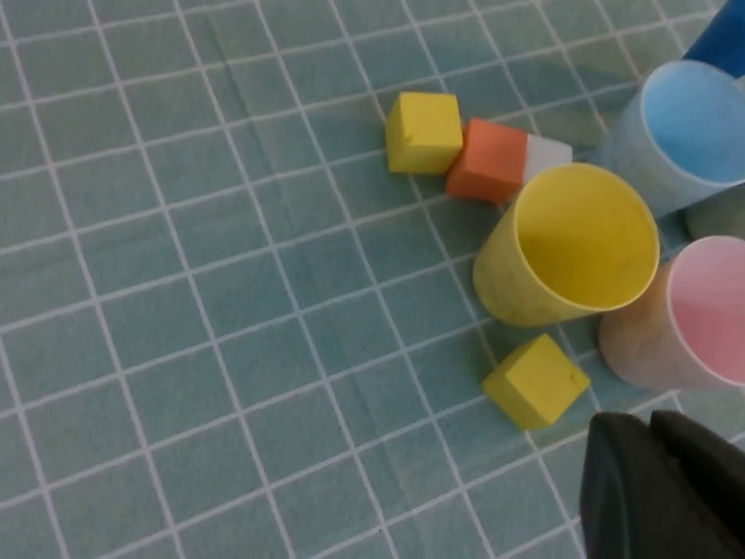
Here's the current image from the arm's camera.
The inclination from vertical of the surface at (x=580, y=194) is 9°.
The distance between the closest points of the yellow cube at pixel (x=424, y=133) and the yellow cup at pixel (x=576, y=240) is 4.8 cm.
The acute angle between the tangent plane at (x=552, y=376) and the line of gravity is 89°.
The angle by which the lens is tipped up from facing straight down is 23°.
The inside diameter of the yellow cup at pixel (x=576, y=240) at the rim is 6.8 cm.
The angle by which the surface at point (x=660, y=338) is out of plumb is 6°.
